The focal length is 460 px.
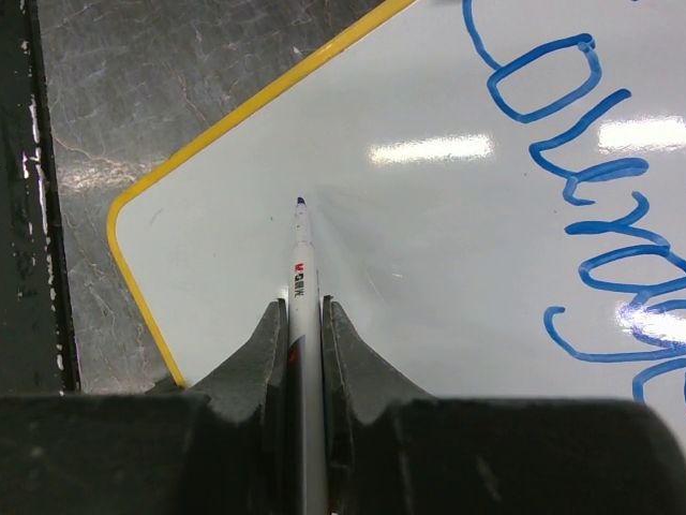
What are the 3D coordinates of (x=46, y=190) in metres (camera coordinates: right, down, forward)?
(-0.183, -0.041, 0.272)

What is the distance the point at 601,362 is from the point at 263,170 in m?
0.153

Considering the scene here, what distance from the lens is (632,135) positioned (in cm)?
15.3

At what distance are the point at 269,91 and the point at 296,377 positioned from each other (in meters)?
0.131

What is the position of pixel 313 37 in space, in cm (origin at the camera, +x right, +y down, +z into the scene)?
(-2.1, -15.1, 31.7)

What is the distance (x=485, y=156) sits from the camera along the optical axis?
0.170m

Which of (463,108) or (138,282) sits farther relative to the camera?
(138,282)

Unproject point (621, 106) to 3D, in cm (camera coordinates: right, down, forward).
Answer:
(8.8, -4.8, 15.2)

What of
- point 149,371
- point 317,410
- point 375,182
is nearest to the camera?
point 317,410

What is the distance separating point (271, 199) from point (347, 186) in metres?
0.037

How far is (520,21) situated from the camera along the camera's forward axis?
0.157 m

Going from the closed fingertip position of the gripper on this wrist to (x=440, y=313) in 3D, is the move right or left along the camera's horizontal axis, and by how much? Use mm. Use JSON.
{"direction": "right", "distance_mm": 50}

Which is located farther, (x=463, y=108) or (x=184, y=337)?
(x=184, y=337)

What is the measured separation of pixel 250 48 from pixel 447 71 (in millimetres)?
185

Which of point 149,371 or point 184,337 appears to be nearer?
point 184,337

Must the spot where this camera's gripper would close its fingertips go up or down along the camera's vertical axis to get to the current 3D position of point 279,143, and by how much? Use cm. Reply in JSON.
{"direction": "up", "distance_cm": 6.6}

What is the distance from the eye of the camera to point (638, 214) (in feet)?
0.515

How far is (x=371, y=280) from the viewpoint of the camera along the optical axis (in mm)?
198

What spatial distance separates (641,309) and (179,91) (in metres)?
0.275

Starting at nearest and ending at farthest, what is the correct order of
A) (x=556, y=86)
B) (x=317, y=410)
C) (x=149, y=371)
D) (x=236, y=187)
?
(x=317, y=410) < (x=556, y=86) < (x=236, y=187) < (x=149, y=371)

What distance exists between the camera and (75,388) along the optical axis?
0.270 metres

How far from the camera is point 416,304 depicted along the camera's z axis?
7.61 inches

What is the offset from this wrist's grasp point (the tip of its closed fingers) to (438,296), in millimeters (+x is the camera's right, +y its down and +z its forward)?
(50, -2, 40)

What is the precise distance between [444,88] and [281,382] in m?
0.127

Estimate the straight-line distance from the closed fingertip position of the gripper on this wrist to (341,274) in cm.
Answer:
5.5

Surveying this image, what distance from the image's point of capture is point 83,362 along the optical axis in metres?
0.271

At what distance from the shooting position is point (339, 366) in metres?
0.092
